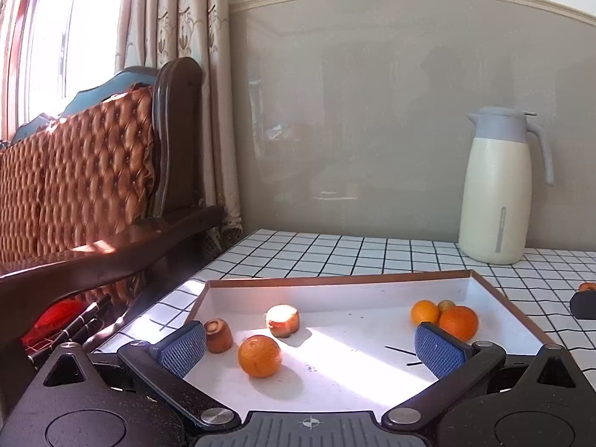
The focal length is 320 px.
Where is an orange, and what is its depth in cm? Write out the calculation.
Position in the image: (260, 355)
Edge pixels: (237, 356), (281, 356)
Span in the image = 281 - 237 = 44 px
Physical span ≈ 3.9 cm
Depth = focal length * physical span / span in the image = 320 * 3.9 / 44 = 28.4 cm
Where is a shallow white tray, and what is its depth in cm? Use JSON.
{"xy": [341, 363], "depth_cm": 29.0}
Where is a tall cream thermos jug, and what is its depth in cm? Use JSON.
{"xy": [497, 190], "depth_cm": 46.1}
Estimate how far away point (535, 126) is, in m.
0.429
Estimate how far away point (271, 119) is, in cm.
67.0
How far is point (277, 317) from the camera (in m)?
0.330
